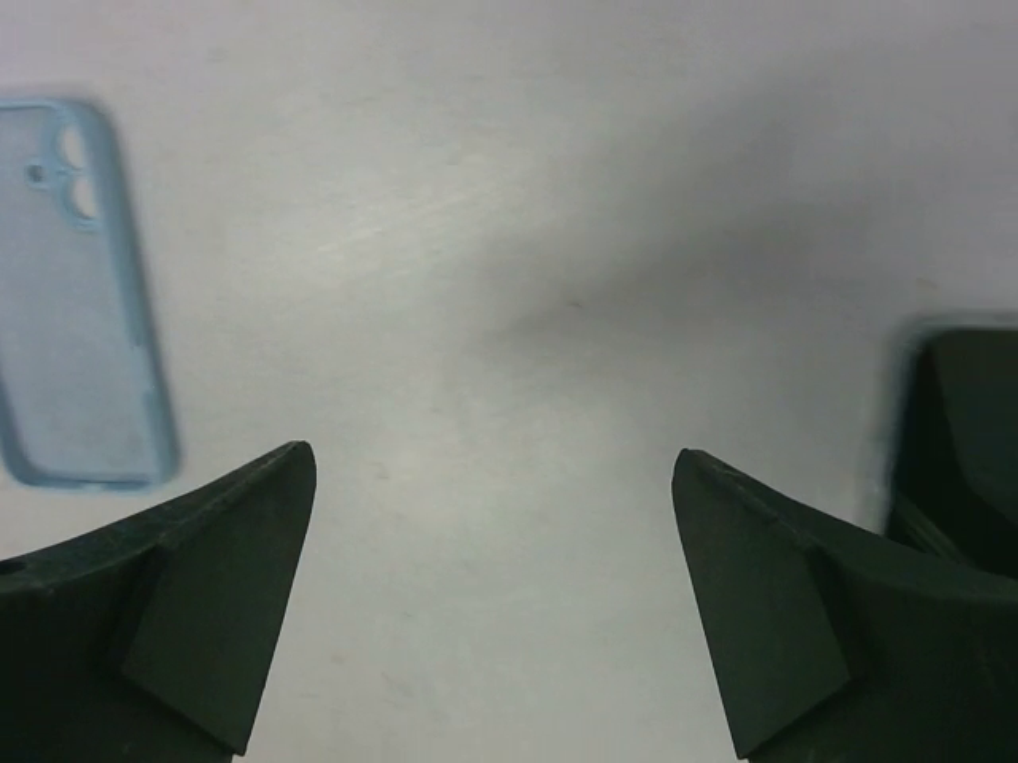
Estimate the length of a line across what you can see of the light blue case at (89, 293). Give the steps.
Real size ≈ 15.5 cm
Edge pixels: (89, 107), (89, 487)
Apparent size = 487 - 107 = 380 px
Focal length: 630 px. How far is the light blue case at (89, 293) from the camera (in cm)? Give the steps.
Depth = focal length × real size / apparent size = 630 × 15.5 / 380 = 25.7 cm
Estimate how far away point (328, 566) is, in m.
0.262
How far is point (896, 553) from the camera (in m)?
0.084
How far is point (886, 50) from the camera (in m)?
0.178
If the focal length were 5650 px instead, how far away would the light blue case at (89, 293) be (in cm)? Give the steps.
Depth = focal length × real size / apparent size = 5650 × 15.5 / 380 = 230.5 cm
